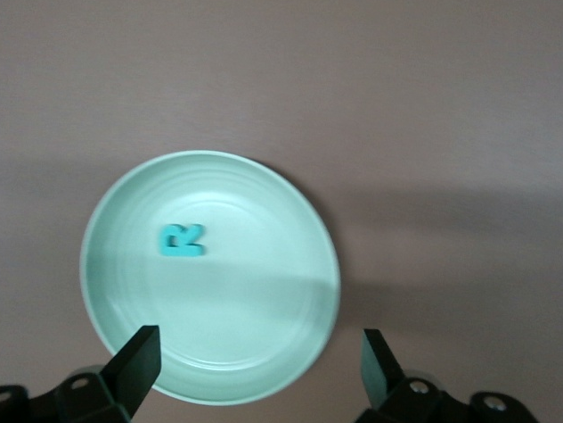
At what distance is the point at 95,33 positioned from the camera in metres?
0.274

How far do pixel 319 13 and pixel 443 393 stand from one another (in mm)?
251

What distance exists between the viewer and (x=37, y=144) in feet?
0.955

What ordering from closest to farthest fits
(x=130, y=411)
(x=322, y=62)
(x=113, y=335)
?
(x=130, y=411) → (x=322, y=62) → (x=113, y=335)

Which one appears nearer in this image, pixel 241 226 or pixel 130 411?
pixel 130 411

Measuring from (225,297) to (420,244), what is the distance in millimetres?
160

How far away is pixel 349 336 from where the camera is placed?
0.279m

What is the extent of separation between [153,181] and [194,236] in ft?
0.174

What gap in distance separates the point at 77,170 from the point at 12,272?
0.380 feet

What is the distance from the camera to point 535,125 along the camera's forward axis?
0.245 meters

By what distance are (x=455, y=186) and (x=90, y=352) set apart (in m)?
0.340

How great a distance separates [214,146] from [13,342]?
0.264m

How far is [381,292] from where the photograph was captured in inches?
10.69

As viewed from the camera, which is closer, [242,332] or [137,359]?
[137,359]

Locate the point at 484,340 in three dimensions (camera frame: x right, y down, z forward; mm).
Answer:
(159, 101, 267)

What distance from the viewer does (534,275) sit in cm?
25.7

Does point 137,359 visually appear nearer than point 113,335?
Yes

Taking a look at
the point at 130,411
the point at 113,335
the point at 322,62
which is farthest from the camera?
the point at 113,335

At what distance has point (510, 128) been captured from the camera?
24.7 centimetres

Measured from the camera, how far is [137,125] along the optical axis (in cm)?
27.9

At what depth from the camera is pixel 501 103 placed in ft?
0.806

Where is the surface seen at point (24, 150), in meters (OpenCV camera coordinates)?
(-0.219, -0.052, 0.293)

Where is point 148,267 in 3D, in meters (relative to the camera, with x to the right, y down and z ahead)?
(-0.111, 0.046, 0.287)
